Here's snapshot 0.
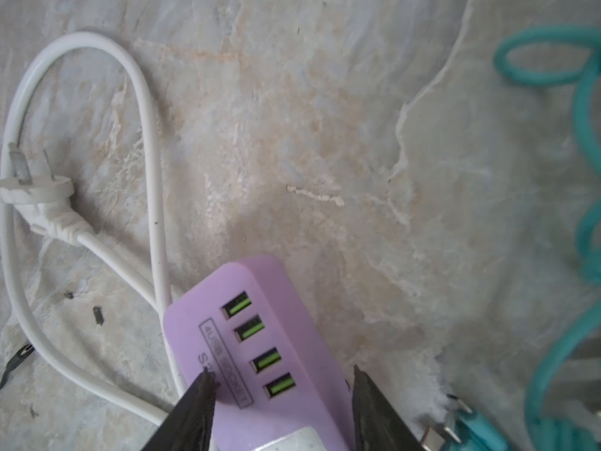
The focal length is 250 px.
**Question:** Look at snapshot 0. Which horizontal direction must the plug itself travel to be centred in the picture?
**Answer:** right

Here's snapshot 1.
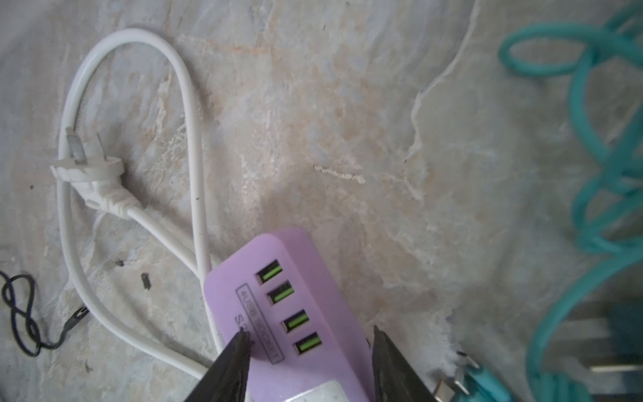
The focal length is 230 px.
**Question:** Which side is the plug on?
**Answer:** left

